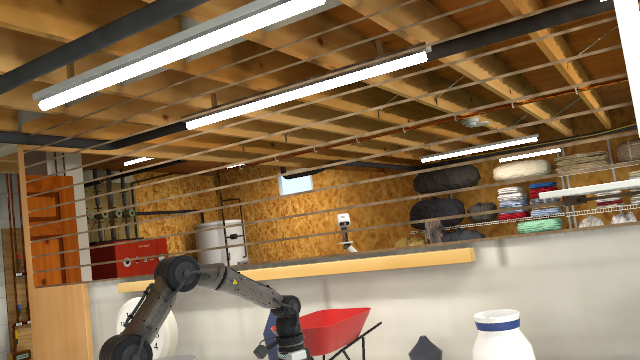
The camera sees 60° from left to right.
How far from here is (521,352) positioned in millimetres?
1297

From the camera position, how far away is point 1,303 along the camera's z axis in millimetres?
4245

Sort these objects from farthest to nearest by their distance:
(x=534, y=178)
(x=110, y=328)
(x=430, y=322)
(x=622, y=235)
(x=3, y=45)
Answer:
1. (x=110, y=328)
2. (x=3, y=45)
3. (x=430, y=322)
4. (x=534, y=178)
5. (x=622, y=235)

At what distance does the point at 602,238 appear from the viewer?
57.68 inches

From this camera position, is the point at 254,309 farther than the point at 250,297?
Yes

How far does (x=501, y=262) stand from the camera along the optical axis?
1.60 meters

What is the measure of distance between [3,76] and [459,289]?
5.546 feet

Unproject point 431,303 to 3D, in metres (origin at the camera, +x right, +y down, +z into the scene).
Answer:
(0.344, 0.381, 1.707)

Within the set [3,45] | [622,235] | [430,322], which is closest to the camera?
[622,235]

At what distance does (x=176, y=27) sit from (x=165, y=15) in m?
0.77

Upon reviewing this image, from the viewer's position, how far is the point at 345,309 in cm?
174.6

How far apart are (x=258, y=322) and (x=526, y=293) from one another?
97.1 cm

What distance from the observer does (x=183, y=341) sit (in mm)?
2251

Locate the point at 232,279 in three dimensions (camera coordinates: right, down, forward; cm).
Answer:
(-19.3, 22.0, 122.3)

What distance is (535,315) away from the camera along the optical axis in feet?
5.08

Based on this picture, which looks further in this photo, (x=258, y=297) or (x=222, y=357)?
(x=222, y=357)

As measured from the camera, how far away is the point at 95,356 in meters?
2.54

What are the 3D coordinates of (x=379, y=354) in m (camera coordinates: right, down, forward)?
(0.193, 0.566, 1.796)

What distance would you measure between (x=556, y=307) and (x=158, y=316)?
106.1 centimetres

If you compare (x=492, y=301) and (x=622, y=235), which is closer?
(x=622, y=235)

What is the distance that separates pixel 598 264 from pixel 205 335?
1.45 meters

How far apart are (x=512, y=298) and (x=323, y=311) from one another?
57.9 centimetres

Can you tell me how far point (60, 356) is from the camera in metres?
2.62
